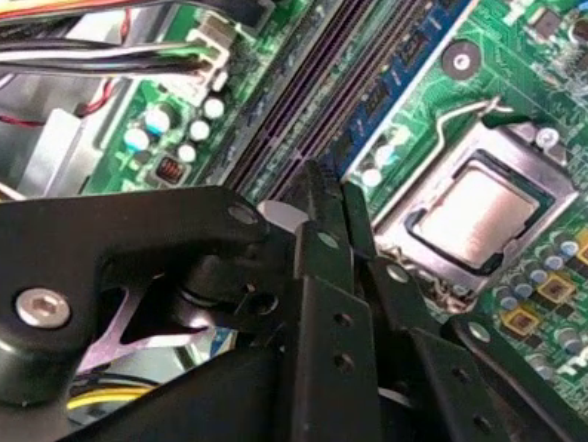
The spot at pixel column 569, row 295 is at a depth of 8.8 in.
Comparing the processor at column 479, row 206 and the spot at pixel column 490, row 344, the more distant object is the processor at column 479, row 206.
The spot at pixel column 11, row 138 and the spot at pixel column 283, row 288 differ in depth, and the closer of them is the spot at pixel column 283, row 288.
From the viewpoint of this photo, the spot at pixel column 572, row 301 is 8.9 in away.
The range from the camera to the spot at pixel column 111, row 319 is 3.7 in.
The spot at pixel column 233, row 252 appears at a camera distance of 4.4 in.
